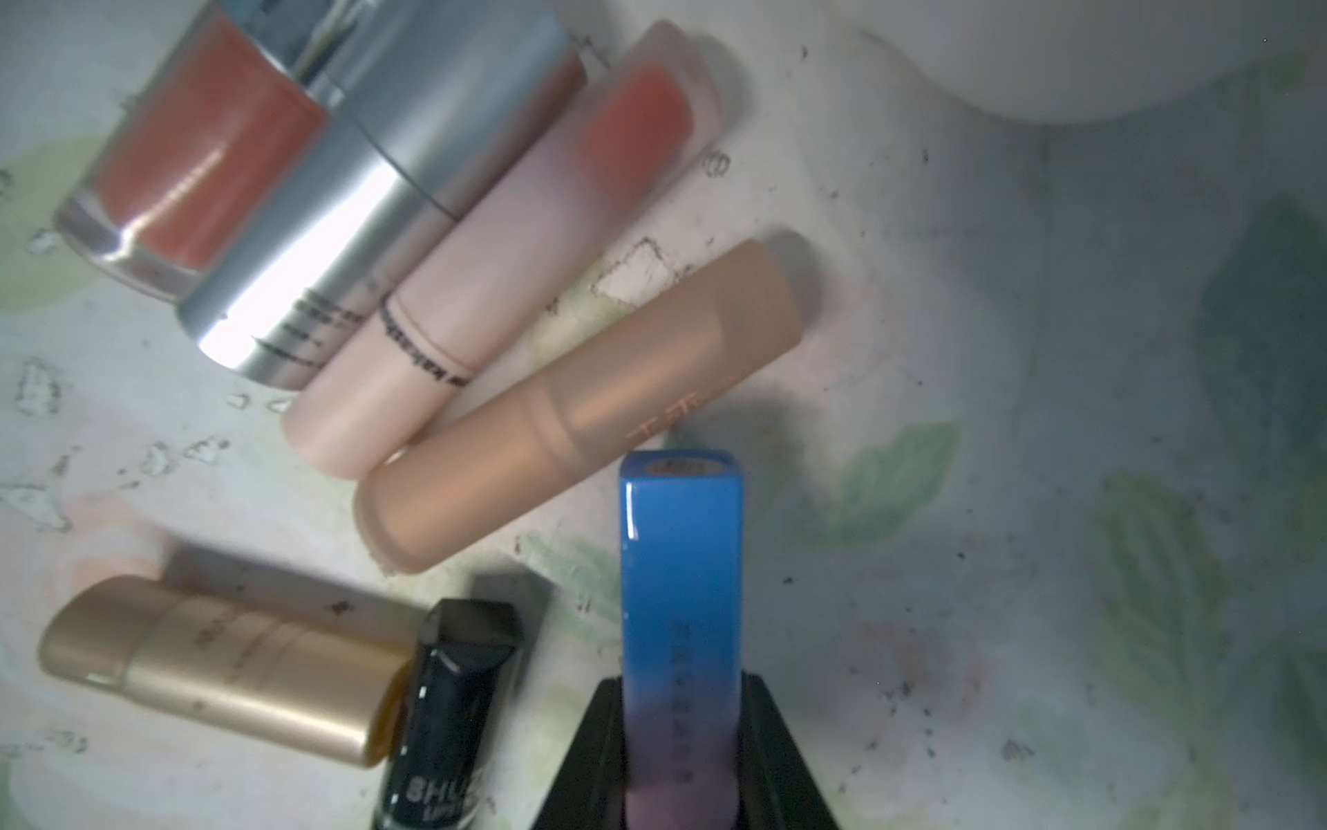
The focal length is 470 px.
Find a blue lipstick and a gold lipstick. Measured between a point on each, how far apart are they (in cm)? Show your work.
Blue lipstick: at (681, 575), depth ≈ 7.1 cm
Gold lipstick: at (215, 668), depth ≈ 8.8 cm
Offset in the image plane ≈ 9.1 cm
Depth offset = 8.8 - 7.1 = 1.7 cm
Straight-line distance = √(offset in the image plane² + depth offset²) = √(9.1² + 1.7²) = 9.3 cm
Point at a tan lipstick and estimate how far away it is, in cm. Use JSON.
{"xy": [574, 424], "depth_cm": 8.1}
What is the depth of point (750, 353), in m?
0.081
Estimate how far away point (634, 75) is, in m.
0.073
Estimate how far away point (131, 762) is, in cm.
11.1
